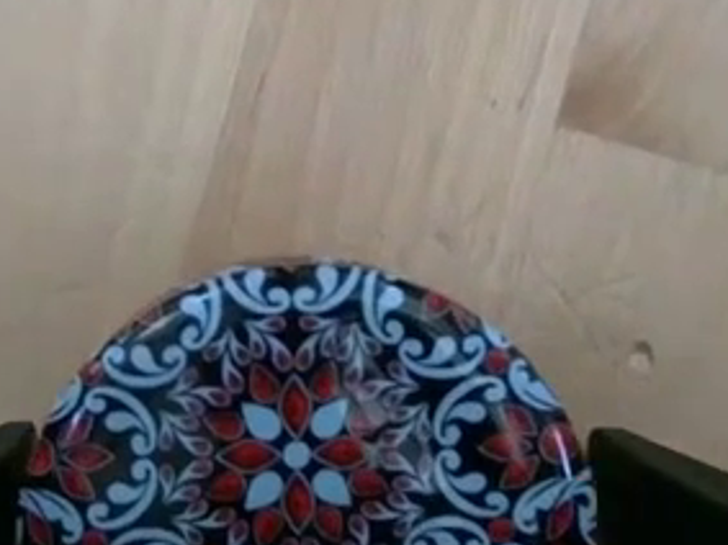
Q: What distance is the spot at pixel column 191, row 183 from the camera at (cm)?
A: 11.9 cm.
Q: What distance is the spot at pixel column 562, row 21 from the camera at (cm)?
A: 12.6 cm.
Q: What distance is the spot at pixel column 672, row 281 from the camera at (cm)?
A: 13.0 cm.
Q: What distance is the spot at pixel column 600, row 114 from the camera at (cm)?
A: 12.8 cm.
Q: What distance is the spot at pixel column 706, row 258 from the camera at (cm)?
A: 13.1 cm.
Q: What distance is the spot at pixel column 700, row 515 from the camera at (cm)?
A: 8.8 cm.
